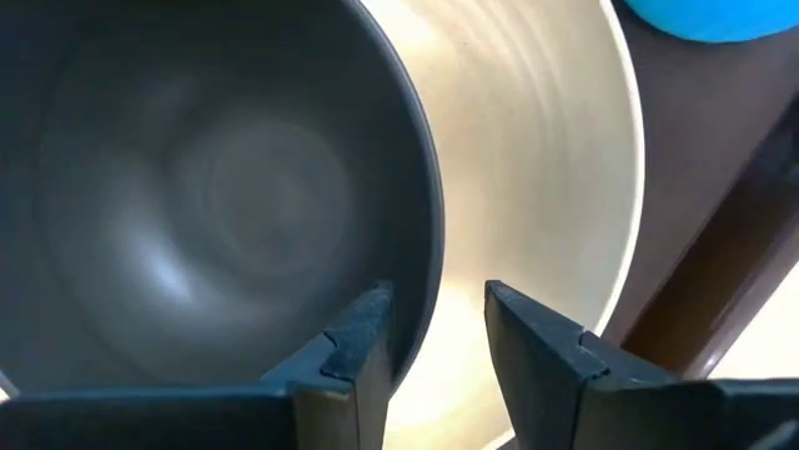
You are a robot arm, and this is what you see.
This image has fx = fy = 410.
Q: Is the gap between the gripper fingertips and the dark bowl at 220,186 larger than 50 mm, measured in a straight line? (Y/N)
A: Y
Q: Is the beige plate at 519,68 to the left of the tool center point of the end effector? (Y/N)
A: N
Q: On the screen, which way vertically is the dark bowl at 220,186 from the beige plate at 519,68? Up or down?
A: Down
